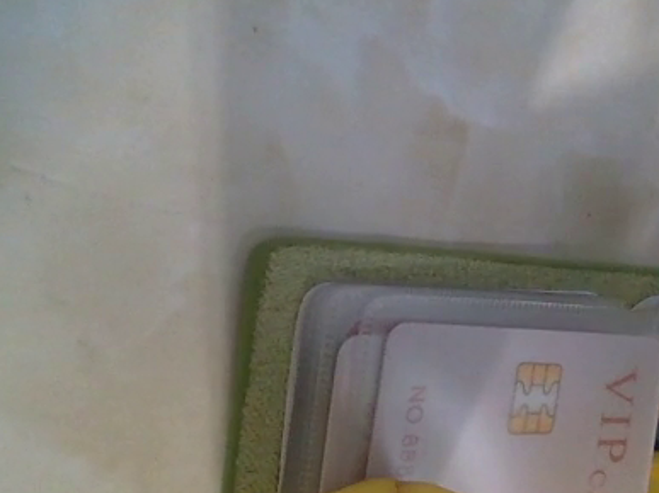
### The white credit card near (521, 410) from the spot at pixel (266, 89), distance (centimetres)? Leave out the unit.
6.0

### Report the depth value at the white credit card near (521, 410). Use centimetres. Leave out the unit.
10.0

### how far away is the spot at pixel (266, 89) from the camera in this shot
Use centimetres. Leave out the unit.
8.3

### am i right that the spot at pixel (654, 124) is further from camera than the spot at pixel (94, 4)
Yes

